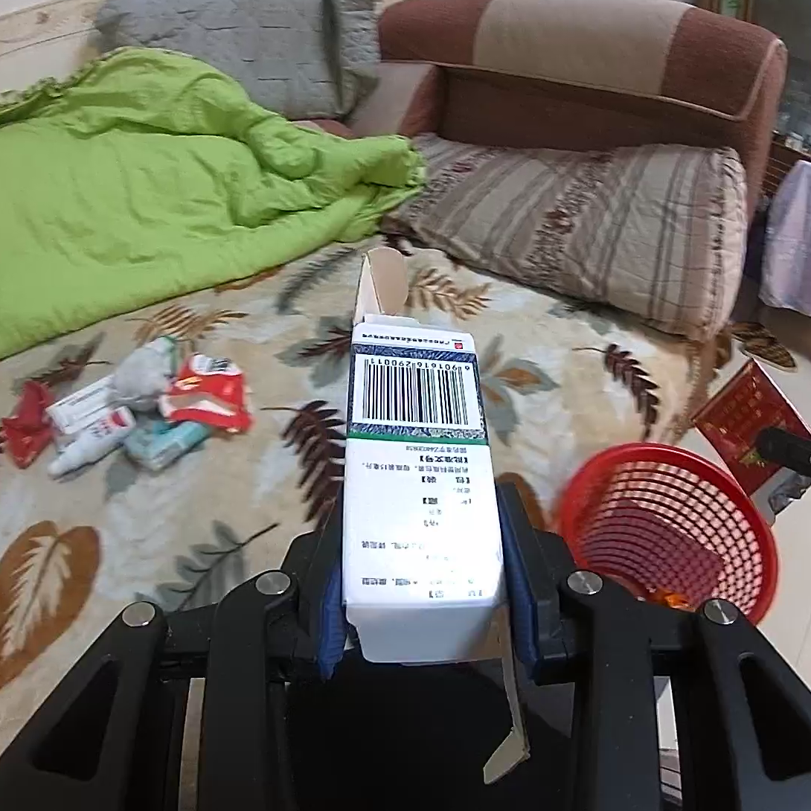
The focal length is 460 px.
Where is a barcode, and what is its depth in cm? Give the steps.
Position in the image: (417, 393)
Opposite edges: (362, 388), (475, 396)
Size in the image = sqrt((475 - 362)^2 + (396 - 388)^2) = 113 px
Actual size ≈ 2.9 cm
Depth = focal length * actual size / size in the image = 460 * 2.9 / 113 = 11.8 cm
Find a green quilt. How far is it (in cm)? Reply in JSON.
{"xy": [97, 203], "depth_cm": 53.7}
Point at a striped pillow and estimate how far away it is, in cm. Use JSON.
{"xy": [589, 225], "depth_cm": 63.0}
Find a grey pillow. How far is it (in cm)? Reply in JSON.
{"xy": [253, 39], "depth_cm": 71.3}
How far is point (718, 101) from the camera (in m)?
0.51
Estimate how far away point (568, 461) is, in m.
0.39
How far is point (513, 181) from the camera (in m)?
0.76
